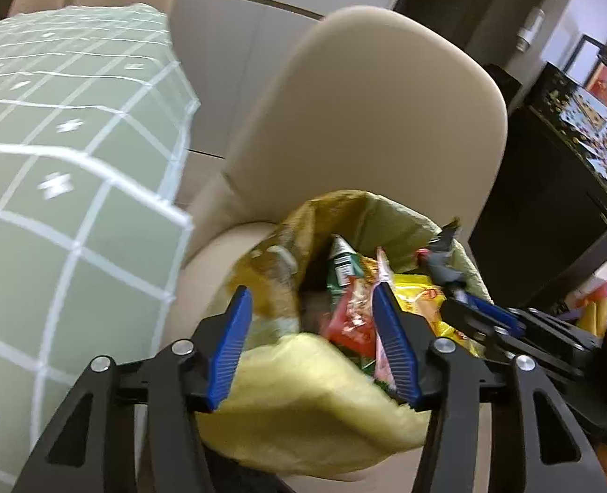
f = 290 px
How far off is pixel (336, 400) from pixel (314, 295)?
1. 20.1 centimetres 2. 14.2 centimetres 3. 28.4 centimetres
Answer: 2
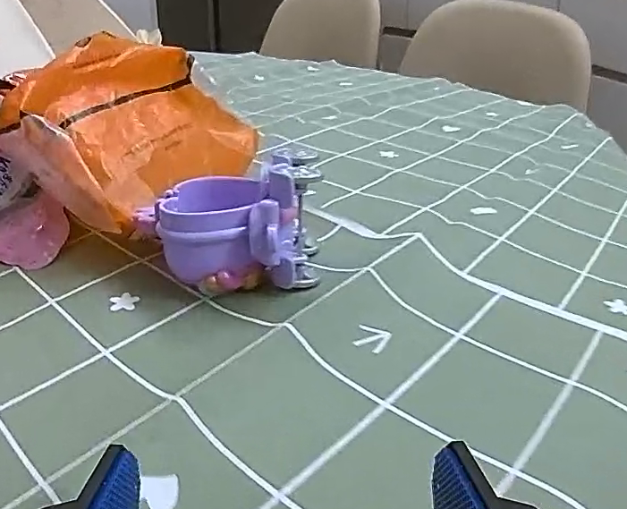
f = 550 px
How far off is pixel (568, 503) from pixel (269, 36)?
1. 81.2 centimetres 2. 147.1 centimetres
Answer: 2
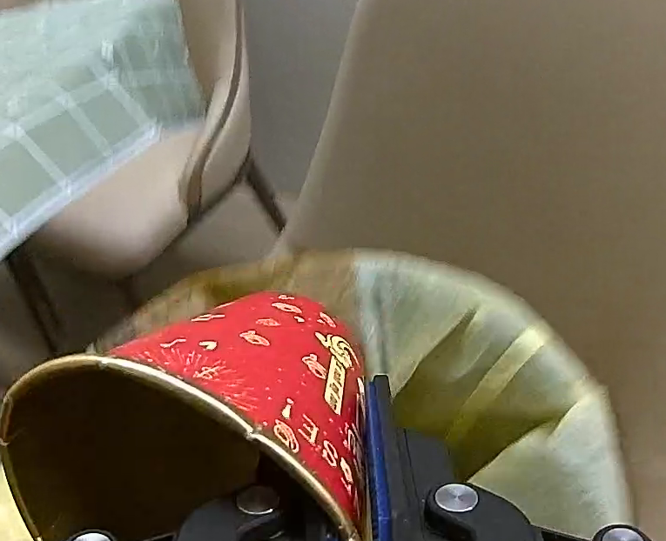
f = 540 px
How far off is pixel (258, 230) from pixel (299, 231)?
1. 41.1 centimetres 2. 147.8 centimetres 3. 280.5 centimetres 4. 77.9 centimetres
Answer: 4
